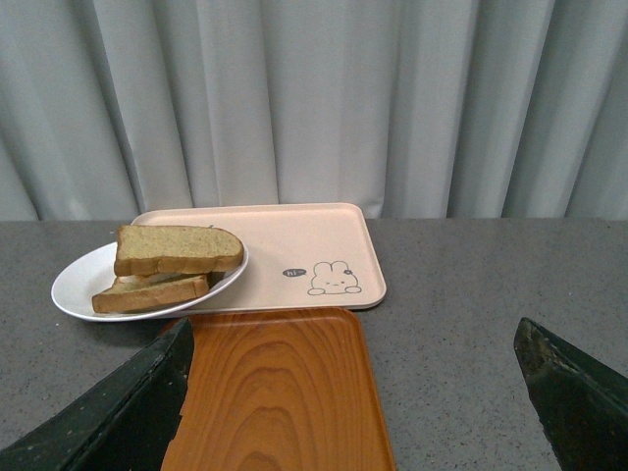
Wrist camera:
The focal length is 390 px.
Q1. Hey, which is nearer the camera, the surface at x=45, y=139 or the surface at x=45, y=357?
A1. the surface at x=45, y=357

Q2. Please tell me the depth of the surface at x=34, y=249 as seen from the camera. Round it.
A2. Around 24 in.

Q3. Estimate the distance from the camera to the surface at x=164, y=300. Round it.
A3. 17 in, roughly.

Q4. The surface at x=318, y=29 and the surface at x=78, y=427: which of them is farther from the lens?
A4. the surface at x=318, y=29

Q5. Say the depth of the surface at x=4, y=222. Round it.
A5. It's roughly 27 in from the lens.

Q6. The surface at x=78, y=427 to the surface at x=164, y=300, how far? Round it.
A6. Roughly 15 in.

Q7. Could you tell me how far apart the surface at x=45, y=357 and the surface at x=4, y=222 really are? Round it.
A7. Roughly 16 in.

